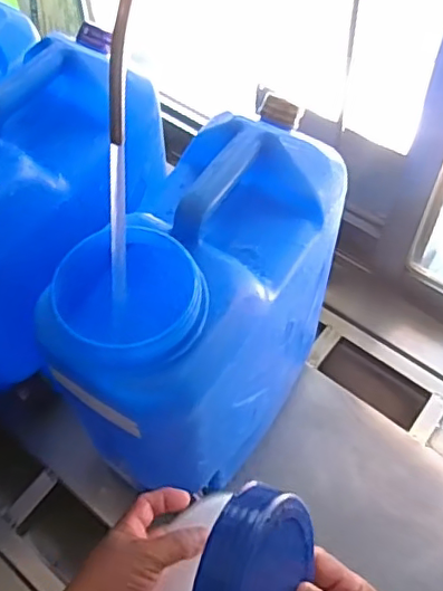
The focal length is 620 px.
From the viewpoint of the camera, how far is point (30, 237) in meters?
0.599

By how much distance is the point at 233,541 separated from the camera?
0.367m

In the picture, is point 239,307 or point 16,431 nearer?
point 239,307

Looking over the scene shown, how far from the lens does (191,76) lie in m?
1.530

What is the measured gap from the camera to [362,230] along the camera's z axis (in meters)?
0.953

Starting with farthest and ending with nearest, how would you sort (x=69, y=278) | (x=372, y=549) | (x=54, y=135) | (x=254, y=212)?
(x=372, y=549) → (x=54, y=135) → (x=254, y=212) → (x=69, y=278)

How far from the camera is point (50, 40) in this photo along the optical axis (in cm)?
61.5

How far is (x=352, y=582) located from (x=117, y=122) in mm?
356

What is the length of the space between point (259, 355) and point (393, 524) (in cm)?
36.8

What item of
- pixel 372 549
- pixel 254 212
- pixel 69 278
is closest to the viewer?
pixel 69 278

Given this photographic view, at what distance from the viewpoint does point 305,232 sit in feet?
1.905

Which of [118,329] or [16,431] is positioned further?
[16,431]

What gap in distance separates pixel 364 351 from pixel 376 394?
7.3 cm

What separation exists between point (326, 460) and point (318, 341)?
17.6 cm

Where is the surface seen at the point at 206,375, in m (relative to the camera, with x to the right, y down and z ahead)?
(-0.011, 0.061, 0.488)

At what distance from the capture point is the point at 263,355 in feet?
1.908

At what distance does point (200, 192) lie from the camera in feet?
1.688

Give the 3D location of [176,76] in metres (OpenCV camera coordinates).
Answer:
(-0.112, -0.553, 1.524)

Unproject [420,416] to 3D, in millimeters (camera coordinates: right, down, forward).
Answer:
(271, 162, 862)

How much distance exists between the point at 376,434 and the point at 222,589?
525 millimetres

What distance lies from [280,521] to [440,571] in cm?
47.8

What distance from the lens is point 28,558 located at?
2.649 feet
